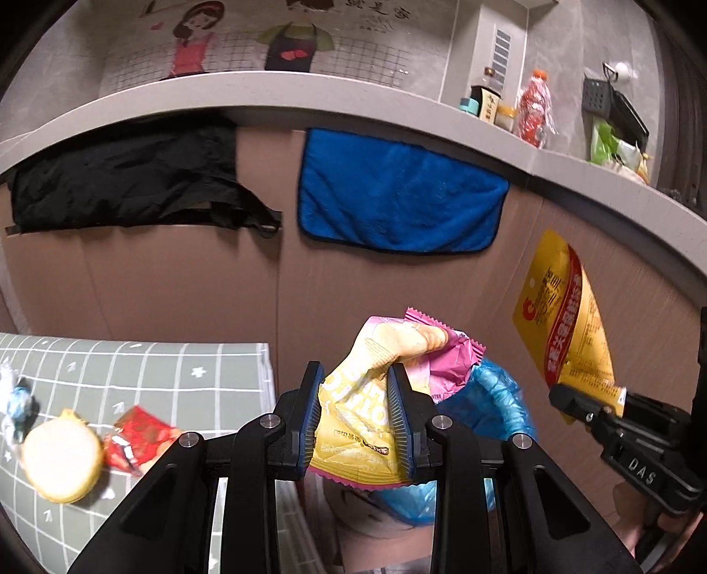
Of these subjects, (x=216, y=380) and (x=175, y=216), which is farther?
(x=175, y=216)

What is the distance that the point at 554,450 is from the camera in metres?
0.294

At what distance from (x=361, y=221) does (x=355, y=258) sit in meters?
0.073

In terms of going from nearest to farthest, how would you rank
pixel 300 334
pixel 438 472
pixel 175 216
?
pixel 438 472
pixel 175 216
pixel 300 334

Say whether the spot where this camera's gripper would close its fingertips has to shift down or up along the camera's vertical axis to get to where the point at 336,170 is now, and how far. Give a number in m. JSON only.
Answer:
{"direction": "up", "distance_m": 0.213}

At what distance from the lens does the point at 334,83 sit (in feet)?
0.885

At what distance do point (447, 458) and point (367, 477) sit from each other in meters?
0.036

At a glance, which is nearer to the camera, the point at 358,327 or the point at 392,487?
the point at 392,487

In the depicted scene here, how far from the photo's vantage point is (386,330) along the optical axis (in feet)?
0.410

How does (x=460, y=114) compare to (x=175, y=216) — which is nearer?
(x=460, y=114)

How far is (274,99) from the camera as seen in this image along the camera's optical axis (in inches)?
10.68

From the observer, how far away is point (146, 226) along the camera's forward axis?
35.0cm

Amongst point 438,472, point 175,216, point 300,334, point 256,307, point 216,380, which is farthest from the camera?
point 300,334

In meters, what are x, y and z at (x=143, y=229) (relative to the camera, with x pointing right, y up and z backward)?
(-0.362, 0.118, -0.351)

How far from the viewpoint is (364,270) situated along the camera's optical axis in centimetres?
45.9

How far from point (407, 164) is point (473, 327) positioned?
0.377 meters

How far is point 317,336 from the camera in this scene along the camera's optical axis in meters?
0.526

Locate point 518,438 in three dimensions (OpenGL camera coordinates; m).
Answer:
(0.051, -0.043, -0.065)

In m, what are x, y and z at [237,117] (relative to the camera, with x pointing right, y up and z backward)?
(-0.165, 0.254, -0.293)

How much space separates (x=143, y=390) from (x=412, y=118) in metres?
0.471

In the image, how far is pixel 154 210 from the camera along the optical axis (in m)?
0.332

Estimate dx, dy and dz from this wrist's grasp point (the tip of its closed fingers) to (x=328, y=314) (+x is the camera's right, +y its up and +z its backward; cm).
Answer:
(-4.7, 0.5, -36.8)

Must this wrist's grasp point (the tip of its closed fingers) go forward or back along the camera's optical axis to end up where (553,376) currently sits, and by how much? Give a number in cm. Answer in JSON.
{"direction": "forward", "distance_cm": 2.1}

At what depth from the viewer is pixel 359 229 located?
1.313 feet

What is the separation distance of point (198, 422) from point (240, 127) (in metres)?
0.371

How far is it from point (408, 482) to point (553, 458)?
408 millimetres

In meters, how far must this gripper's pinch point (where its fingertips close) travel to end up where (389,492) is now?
0.162
